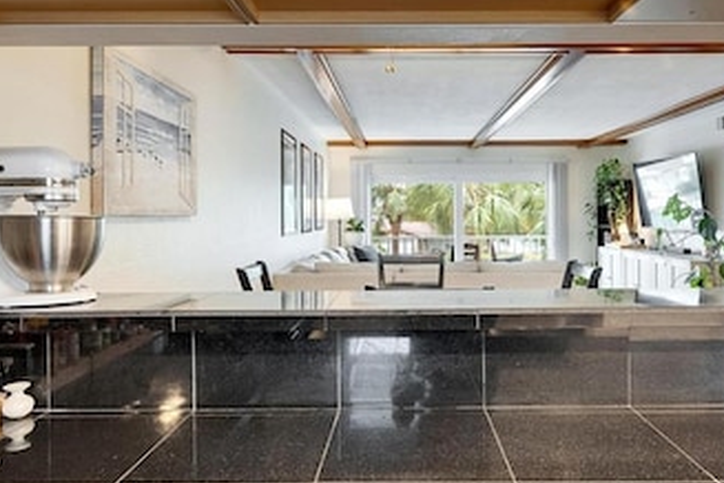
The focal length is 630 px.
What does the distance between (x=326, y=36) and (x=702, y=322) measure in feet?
3.41

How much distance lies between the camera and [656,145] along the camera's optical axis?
716 centimetres

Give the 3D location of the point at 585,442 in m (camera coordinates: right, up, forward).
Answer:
(0.41, -0.36, 1.14)

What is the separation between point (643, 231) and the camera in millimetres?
7191

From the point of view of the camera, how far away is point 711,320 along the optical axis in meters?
1.27

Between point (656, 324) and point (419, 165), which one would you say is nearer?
point (656, 324)

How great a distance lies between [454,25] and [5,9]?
37.9 inches

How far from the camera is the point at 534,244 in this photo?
30.1 feet

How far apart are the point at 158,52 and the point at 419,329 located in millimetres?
2152

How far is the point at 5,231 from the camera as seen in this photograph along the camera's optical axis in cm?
135

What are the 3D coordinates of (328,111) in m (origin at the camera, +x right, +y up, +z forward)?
(-0.31, 1.30, 6.19)

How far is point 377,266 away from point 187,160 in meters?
2.46

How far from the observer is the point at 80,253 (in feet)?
4.59

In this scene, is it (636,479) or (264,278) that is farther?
(264,278)

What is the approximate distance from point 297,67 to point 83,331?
3.28 metres

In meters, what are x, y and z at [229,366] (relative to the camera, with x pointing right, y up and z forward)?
(-0.27, -0.26, 1.36)

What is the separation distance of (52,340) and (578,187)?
8.33m

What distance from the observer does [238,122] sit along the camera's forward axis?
13.8 feet

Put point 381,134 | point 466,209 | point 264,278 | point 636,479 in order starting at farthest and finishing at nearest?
1. point 466,209
2. point 381,134
3. point 264,278
4. point 636,479

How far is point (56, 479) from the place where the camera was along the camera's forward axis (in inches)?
41.5

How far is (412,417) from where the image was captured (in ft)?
4.22

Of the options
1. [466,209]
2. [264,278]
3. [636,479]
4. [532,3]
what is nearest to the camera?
[636,479]

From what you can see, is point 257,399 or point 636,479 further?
point 257,399
